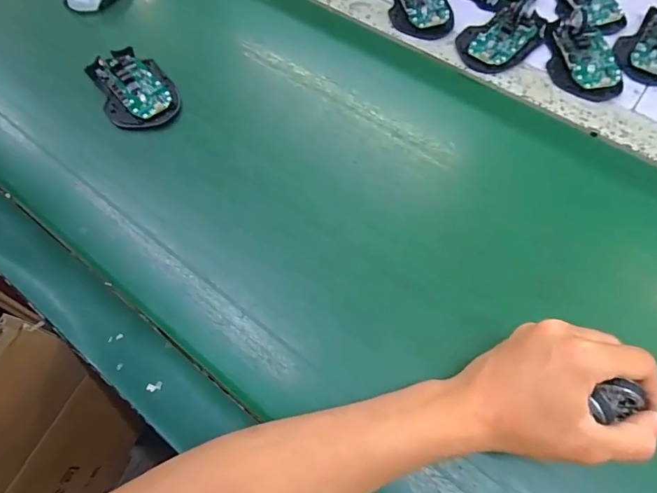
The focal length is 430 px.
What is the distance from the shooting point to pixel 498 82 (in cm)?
47.1

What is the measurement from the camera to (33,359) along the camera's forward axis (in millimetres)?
307

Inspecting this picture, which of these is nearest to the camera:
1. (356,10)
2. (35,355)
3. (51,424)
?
(35,355)

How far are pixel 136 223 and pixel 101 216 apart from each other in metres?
0.036

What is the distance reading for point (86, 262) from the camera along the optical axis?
0.375m

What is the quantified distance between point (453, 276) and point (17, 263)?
0.370 meters

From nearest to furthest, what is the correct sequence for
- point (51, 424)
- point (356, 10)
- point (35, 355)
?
point (35, 355)
point (51, 424)
point (356, 10)

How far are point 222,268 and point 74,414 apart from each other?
219 millimetres

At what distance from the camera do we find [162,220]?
384mm

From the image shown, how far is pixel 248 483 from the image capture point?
0.236m

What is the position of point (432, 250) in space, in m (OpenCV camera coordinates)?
(0.091, 0.003, 0.386)

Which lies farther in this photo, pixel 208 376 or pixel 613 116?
pixel 613 116

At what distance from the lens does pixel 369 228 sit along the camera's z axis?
0.391 m

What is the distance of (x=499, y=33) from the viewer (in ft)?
1.624

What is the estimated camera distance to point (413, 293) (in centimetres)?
37.3

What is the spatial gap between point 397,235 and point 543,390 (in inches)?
6.90

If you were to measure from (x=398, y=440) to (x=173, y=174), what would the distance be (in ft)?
0.988

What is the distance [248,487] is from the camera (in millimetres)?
236

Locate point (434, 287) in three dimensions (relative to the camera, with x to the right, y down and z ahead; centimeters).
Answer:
(9.0, 3.5, 37.5)

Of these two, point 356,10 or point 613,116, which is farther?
point 356,10

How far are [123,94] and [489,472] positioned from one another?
471 mm

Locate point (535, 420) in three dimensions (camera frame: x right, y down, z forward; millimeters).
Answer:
(119, 101, 256)
